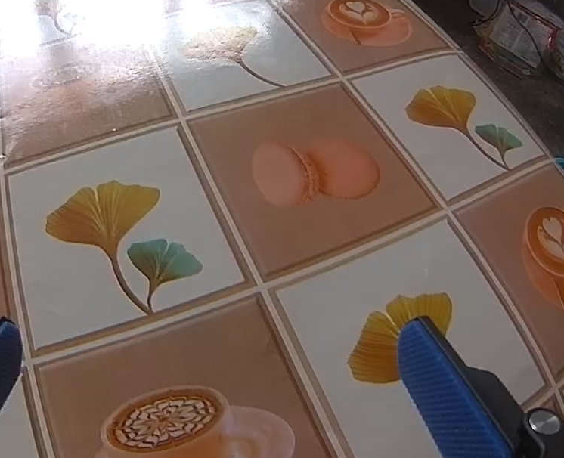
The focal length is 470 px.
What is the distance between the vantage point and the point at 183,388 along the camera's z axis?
5.80 inches

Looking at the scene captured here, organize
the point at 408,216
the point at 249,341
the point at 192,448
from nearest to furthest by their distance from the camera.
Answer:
the point at 192,448, the point at 249,341, the point at 408,216

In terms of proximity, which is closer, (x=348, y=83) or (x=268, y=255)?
(x=268, y=255)

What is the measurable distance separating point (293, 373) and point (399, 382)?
39mm

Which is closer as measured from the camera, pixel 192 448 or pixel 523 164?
pixel 192 448

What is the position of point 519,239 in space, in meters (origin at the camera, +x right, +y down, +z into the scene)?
(0.111, 0.007, 0.195)

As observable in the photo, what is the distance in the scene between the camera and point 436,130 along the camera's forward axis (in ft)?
0.741

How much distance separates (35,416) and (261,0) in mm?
266

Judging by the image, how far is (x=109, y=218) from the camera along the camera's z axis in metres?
0.178

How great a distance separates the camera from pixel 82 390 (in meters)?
0.141

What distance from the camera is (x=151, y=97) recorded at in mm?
216

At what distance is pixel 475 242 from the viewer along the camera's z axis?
0.192m

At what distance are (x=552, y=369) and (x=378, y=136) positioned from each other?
0.441 feet

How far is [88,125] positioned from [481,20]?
1264mm

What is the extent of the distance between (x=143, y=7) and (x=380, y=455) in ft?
0.898

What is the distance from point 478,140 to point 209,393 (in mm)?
180

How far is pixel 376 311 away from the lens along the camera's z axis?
6.72 inches

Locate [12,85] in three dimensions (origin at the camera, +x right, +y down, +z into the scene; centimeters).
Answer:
(-14.6, -7.8, 21.4)

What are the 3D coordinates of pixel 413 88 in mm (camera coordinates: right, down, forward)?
(75, -76, 243)

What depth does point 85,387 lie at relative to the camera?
142mm

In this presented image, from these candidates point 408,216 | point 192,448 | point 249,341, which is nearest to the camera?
point 192,448

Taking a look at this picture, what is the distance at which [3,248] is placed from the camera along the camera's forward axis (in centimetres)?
16.4

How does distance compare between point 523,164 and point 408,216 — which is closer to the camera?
point 408,216
